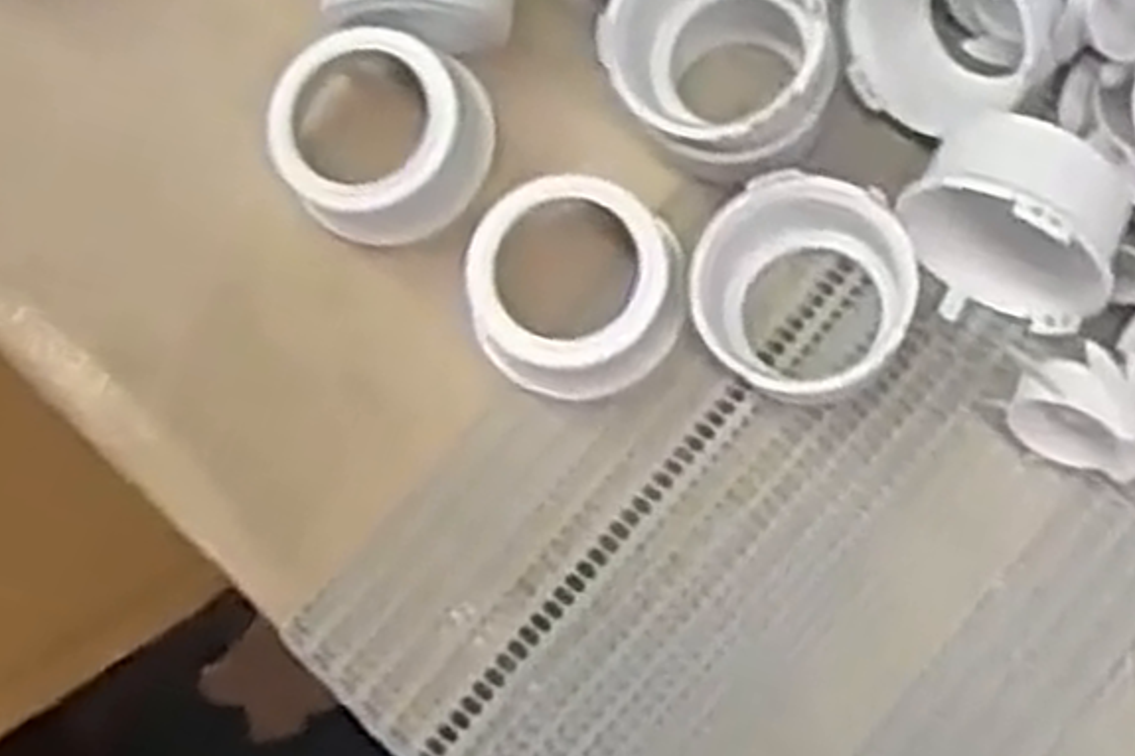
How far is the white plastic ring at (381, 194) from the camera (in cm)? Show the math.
Edge pixels: (265, 137), (497, 137)
Actual size ≈ 6.0 cm
Size in pixels = 497 - 265 = 232 px
Focal length ≈ 1570 px
Depth = focal length · actual size / size in pixels = 1570 · 6.0 / 232 = 40.6 cm
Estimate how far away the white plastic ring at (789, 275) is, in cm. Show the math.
Edge pixels: (797, 170), (798, 406)
Actual size ≈ 5.8 cm
Size in pixels = √((798 - 797)² + (406 - 170)²) = 236 px
Depth = focal length · actual size / size in pixels = 1570 · 5.8 / 236 = 38.6 cm
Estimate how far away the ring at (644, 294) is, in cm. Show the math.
Edge pixels: (573, 174), (573, 405)
Actual size ≈ 5.7 cm
Size in pixels = 405 - 174 = 231 px
Depth = focal length · actual size / size in pixels = 1570 · 5.7 / 231 = 38.7 cm
